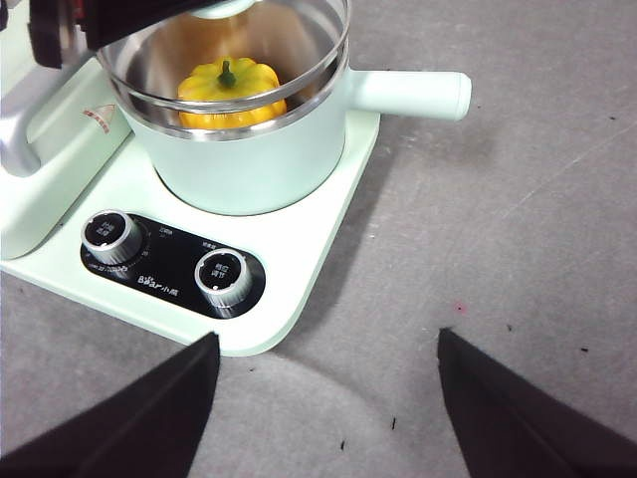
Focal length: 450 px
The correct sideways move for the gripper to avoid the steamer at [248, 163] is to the right.
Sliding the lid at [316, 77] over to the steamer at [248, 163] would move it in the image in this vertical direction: down.
